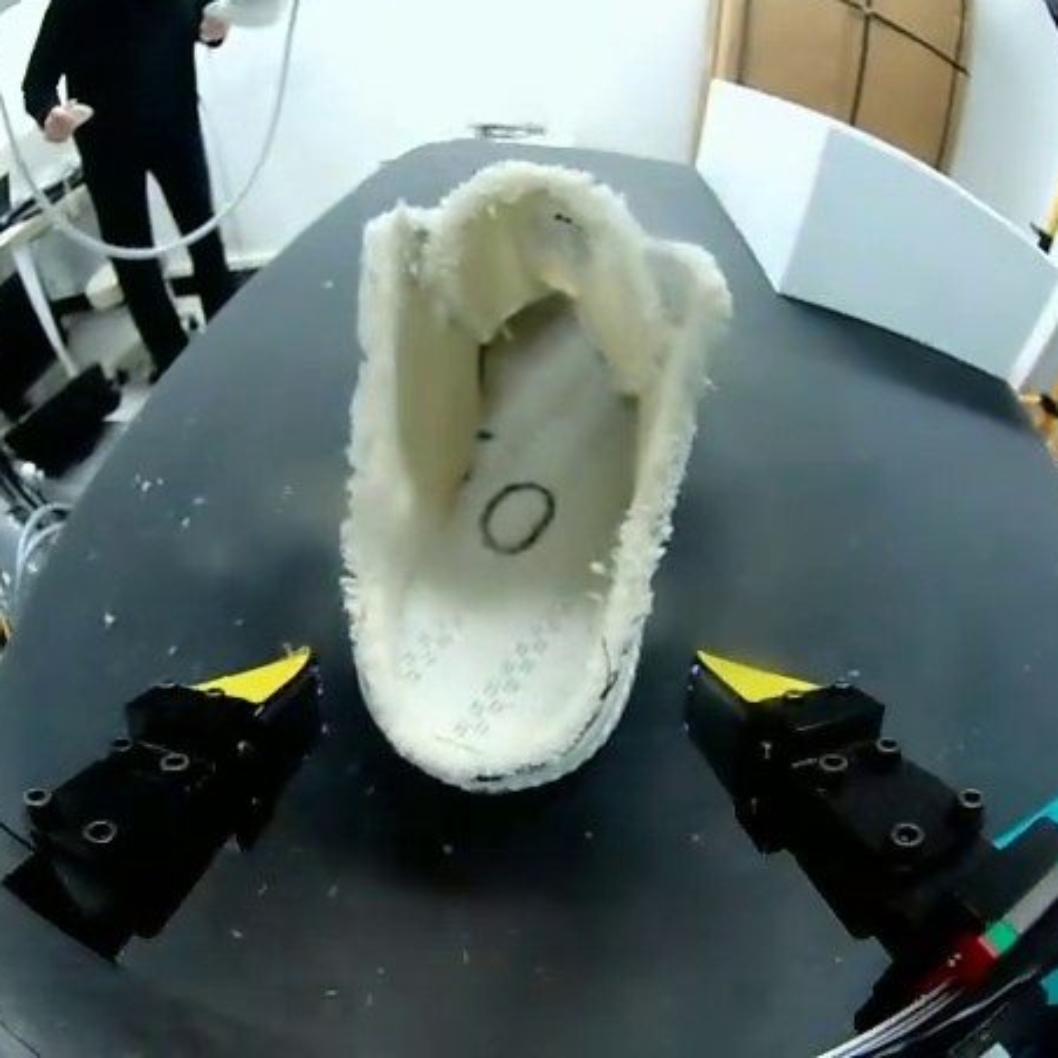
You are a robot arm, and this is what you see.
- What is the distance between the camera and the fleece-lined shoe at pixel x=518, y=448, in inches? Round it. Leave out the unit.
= 7
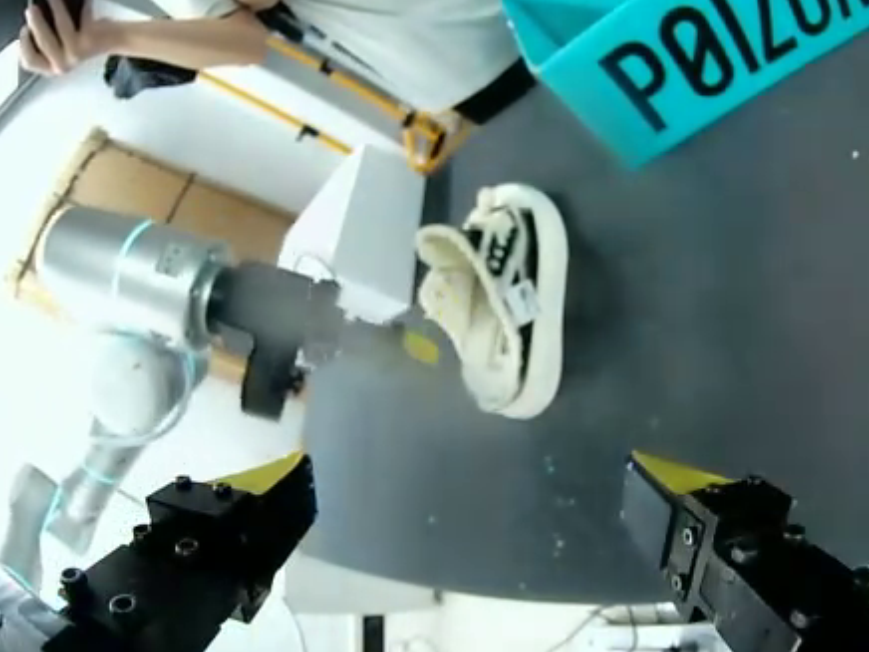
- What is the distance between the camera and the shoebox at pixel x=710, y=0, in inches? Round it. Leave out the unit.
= 9
